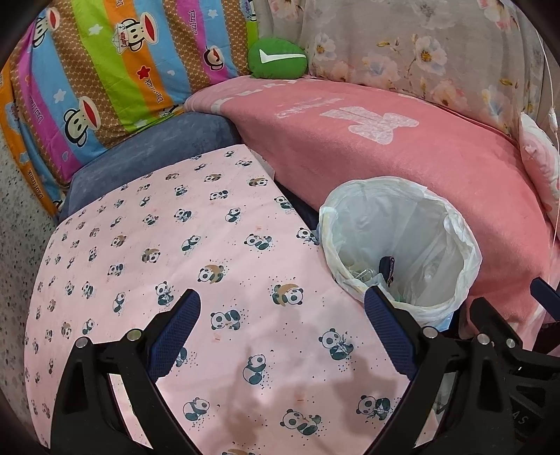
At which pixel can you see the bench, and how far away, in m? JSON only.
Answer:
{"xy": [147, 245], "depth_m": 0.306}

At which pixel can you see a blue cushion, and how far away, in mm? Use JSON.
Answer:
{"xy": [168, 140], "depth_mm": 677}

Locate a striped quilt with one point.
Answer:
[105,70]

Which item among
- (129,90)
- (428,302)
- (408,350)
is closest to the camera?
(408,350)

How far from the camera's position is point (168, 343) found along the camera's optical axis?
0.234 feet

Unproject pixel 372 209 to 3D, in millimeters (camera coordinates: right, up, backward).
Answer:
(173, 35, -383)

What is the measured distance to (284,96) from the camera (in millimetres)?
694

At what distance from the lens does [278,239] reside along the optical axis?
29.5cm

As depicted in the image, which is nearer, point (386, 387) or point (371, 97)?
point (386, 387)

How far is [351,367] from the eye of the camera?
0.564 feet

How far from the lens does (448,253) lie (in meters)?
0.277

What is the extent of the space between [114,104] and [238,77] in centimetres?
71.9

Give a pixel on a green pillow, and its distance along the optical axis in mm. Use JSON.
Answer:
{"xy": [278, 58], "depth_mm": 963}

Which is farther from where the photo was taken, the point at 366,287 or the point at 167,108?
the point at 167,108

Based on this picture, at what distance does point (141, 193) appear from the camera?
41.4 cm

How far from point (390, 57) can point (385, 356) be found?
1.099 metres

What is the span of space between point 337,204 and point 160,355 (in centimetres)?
29.8

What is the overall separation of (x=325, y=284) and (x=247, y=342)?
0.362ft

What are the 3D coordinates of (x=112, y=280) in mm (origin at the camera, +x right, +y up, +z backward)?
(-269, -84, -259)

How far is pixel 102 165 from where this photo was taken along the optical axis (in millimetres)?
610

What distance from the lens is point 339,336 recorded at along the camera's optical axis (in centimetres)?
19.6

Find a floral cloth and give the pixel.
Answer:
(420,53)
